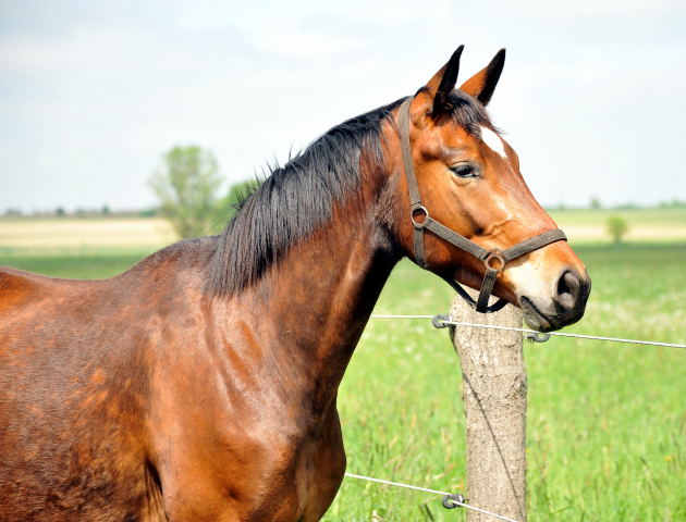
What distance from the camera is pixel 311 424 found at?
2.92m

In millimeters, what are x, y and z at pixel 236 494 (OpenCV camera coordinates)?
(-426, 937, 2764)

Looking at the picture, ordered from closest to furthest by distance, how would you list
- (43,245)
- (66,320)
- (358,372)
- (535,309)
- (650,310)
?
(535,309)
(66,320)
(358,372)
(650,310)
(43,245)

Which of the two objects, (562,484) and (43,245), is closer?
(562,484)

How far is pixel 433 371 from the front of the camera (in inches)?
386

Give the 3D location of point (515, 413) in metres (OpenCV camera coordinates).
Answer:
(0.98, 0.87, 3.89)

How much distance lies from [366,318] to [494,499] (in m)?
1.58

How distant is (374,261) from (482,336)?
1.27m

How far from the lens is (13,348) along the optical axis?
10.5ft

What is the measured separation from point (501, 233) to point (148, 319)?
159 cm

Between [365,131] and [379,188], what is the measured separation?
0.27 meters

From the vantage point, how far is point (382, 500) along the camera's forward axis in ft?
15.4

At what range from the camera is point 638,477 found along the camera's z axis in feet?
17.1

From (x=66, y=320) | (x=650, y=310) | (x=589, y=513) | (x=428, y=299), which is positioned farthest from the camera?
(x=428, y=299)

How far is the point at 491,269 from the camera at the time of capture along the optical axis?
2711 mm

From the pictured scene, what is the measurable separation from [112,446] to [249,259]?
99 centimetres

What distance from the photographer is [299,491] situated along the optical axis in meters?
2.85

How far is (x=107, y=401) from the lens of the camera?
2.98 meters

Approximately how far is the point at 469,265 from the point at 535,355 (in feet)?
28.3

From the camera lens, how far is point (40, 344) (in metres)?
3.19

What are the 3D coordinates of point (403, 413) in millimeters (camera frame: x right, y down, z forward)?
(541, 1370, 6168)

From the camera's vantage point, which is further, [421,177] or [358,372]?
[358,372]

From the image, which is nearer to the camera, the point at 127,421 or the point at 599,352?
the point at 127,421
